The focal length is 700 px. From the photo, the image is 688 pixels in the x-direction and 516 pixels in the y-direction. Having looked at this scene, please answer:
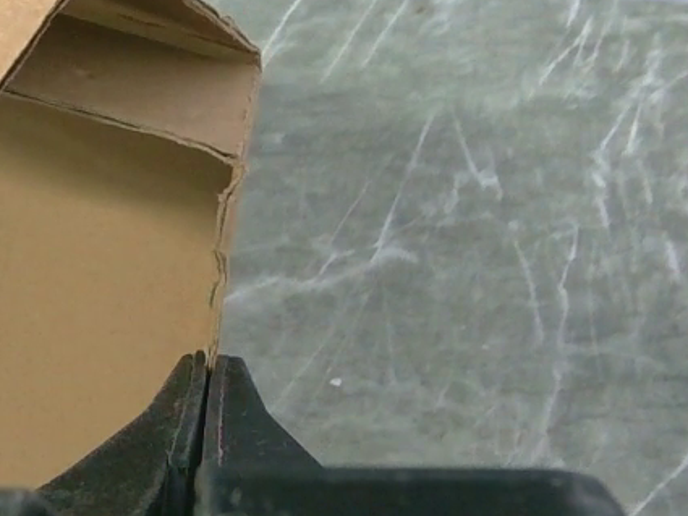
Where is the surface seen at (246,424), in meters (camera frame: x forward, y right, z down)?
(0.098, -0.014, 0.024)

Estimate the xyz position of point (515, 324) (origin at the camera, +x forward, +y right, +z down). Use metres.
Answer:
(0.365, 0.084, 0.033)

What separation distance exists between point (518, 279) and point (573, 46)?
158 mm

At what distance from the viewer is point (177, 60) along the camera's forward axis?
145 millimetres

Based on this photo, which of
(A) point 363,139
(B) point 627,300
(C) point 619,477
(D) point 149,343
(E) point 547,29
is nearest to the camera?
(D) point 149,343

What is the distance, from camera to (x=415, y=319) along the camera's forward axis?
0.365 m

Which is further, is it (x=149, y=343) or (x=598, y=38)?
(x=598, y=38)

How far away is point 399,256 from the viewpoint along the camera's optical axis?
1.249 feet

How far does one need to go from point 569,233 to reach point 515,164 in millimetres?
49

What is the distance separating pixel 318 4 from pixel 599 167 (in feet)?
0.654

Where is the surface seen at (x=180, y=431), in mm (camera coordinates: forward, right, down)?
(95, -23, 24)

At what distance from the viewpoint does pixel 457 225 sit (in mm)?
389

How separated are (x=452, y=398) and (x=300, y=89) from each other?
0.667 feet

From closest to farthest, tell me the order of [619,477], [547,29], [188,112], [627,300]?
[188,112]
[619,477]
[627,300]
[547,29]

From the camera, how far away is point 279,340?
1.179 feet

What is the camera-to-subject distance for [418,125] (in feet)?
1.368

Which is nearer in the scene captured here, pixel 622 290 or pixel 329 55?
pixel 622 290

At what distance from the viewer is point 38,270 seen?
194 mm

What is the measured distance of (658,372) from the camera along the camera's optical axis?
0.356 metres

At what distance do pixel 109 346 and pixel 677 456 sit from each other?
26.7 cm

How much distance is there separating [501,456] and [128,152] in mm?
238

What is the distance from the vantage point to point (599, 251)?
15.08 inches

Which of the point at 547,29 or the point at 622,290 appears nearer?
the point at 622,290
